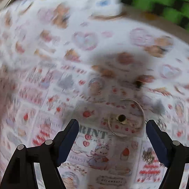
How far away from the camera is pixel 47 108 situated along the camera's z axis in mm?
165

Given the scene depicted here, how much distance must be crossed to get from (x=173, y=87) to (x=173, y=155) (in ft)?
0.501

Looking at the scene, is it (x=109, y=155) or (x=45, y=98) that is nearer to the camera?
(x=109, y=155)

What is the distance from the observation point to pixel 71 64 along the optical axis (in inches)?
7.57

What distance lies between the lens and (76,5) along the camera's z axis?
0.090m

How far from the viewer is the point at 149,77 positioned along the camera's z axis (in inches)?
6.23

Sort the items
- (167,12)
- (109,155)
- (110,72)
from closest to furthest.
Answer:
(167,12) → (109,155) → (110,72)

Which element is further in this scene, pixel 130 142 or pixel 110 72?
pixel 110 72

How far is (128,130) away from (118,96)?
5.9cm

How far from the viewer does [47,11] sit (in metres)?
0.101

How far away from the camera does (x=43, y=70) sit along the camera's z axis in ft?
0.670

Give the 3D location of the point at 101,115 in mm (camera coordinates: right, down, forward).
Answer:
(10, 31, 160)

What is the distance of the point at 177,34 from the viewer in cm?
7.7

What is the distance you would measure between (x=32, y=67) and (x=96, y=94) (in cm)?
15.7

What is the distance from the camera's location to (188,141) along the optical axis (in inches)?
5.27

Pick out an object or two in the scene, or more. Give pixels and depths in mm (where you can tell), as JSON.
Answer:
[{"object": "printed cloth", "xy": [94, 49], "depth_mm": 141}, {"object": "small dark-centred ring", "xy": [121, 118]}]

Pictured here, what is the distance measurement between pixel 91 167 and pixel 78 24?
0.613 feet

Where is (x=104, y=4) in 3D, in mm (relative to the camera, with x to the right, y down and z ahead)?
(6, -93, 81)
